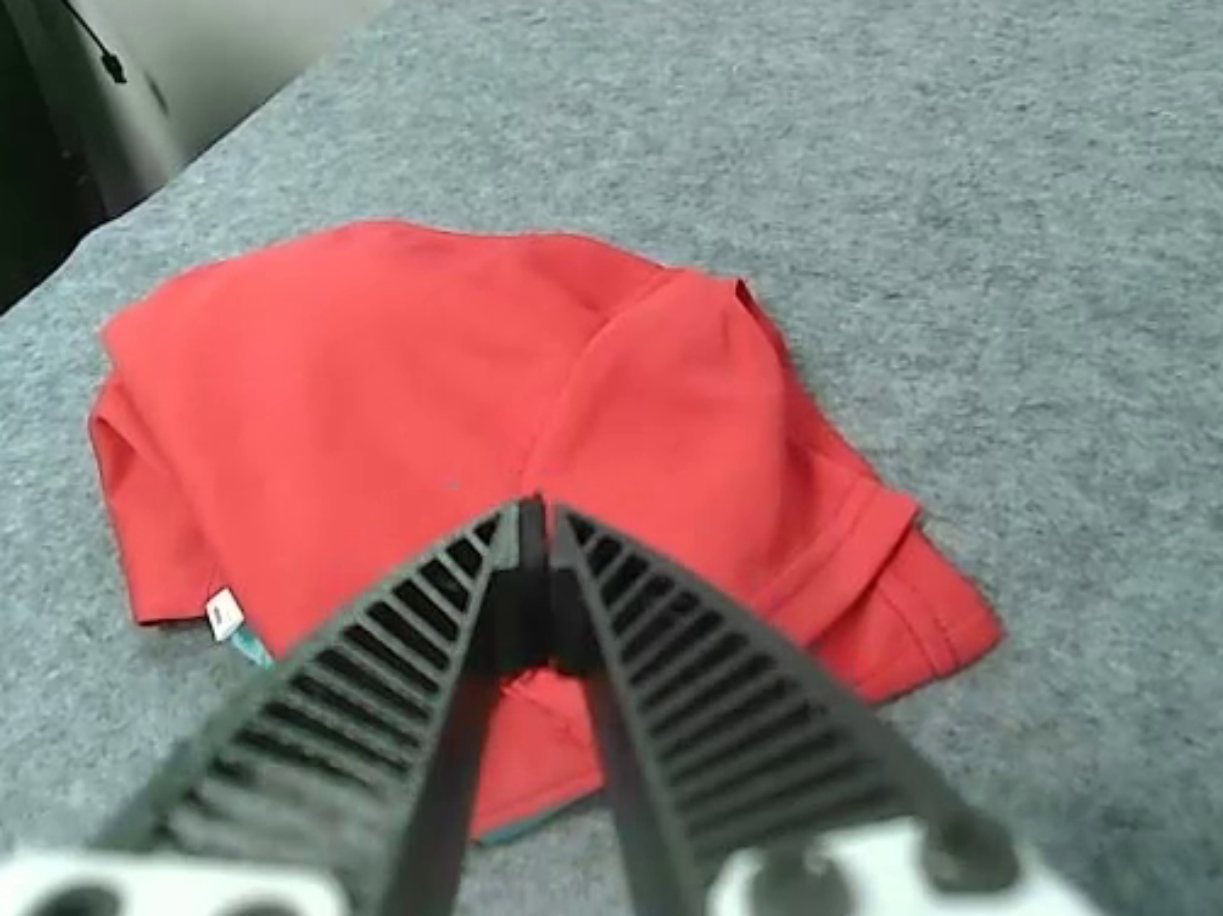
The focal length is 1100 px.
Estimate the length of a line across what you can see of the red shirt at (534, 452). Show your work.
Actual span ~ 23.0 cm
Edge pixels: (96, 420), (878, 478)
Span in the image = sqrt((878 - 96)**2 + (478 - 420)**2) = 784 px
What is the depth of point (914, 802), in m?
0.08
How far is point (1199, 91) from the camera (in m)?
0.37
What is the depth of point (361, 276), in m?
0.31
